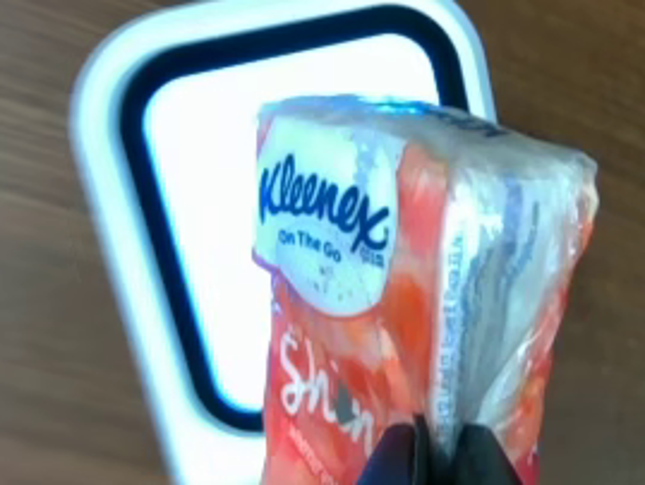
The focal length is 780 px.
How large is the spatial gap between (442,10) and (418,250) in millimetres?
100

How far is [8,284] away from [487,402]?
0.604 ft

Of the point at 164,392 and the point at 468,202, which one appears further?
the point at 164,392

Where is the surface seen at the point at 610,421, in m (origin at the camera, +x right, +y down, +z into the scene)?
(0.095, 0.059, 0.251)

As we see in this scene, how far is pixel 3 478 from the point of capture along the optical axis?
233 millimetres

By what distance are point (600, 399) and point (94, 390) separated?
0.513 ft

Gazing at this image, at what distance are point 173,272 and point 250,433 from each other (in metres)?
0.040

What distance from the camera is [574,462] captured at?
24.9 cm

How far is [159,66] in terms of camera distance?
0.525 feet

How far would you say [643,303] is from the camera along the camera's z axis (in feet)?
0.843

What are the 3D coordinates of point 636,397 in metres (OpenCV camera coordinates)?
(0.106, 0.052, 0.253)

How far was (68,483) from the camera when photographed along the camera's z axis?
234mm

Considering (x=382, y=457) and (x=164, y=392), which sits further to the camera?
(x=164, y=392)

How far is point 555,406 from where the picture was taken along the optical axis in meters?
0.250

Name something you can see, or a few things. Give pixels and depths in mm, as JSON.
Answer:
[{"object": "white scanner", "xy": [200, 128], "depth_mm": 163}, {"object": "orange Kleenex tissue pack", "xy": [399, 248], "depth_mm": 88}]

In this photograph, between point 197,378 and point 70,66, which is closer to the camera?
point 197,378

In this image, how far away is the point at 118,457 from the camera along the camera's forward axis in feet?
0.773

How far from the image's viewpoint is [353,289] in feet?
0.314
